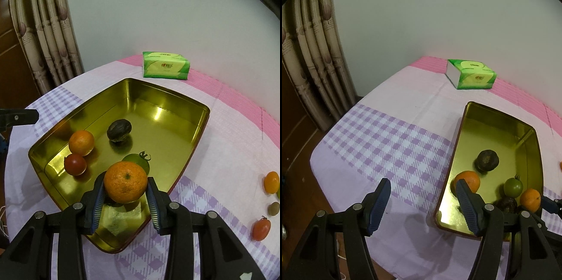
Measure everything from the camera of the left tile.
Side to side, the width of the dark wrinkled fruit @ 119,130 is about 4.0 centimetres.
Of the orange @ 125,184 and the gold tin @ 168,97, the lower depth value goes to the orange.
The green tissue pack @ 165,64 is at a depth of 30.2 centimetres.
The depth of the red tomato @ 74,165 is 16.4 centimetres.
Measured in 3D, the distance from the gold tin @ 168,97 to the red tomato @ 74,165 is 19.0 centimetres.
